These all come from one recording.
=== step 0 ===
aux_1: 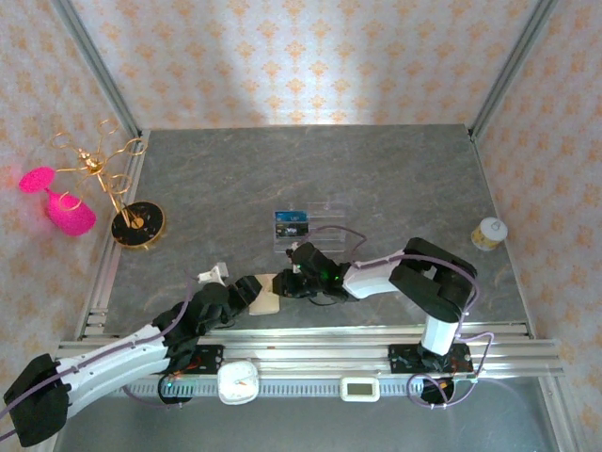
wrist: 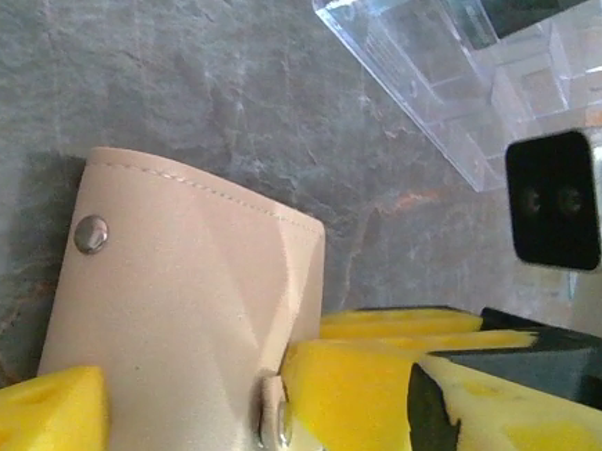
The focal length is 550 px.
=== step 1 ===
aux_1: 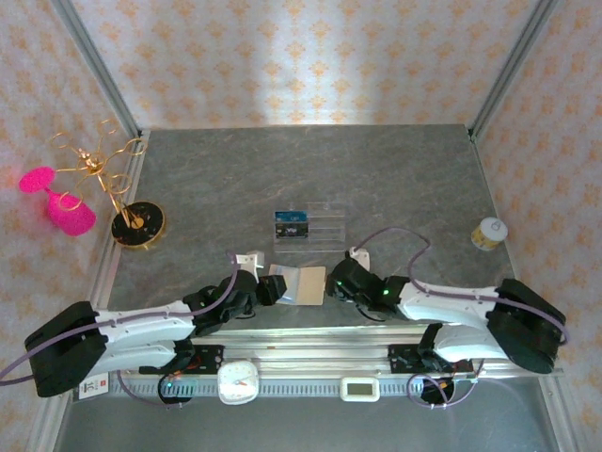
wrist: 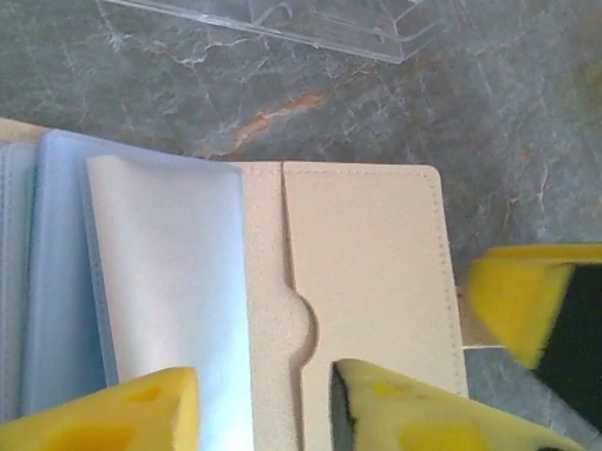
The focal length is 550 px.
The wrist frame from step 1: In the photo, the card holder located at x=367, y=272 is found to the right of the gripper.
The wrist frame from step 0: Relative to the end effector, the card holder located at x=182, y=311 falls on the left.
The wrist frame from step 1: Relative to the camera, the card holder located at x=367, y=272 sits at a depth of 0.173 m.
